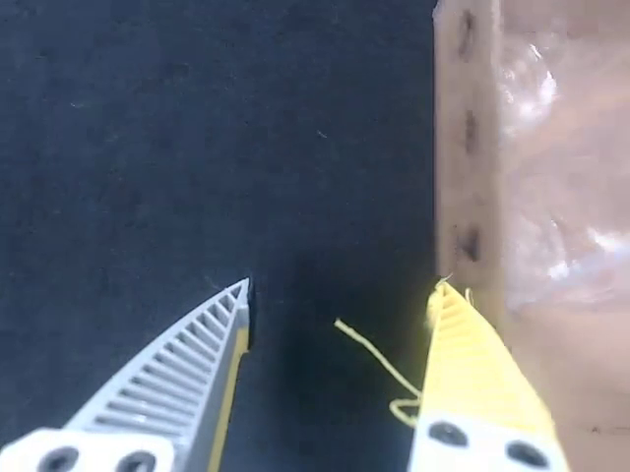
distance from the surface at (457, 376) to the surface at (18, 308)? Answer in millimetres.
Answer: 147 mm
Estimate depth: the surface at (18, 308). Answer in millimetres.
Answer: 157 mm
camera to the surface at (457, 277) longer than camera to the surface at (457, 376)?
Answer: yes
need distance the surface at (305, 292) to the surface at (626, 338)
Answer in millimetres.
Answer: 113 mm
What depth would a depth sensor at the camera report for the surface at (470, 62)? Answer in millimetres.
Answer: 167 mm
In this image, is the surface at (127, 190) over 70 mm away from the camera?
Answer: yes
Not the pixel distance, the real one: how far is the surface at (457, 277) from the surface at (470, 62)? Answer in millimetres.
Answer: 80 mm
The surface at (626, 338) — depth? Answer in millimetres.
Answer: 156 mm
